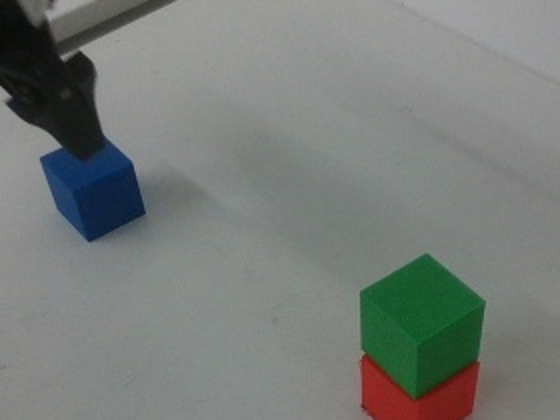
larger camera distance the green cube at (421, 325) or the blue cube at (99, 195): blue cube
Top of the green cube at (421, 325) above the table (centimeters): 10.6
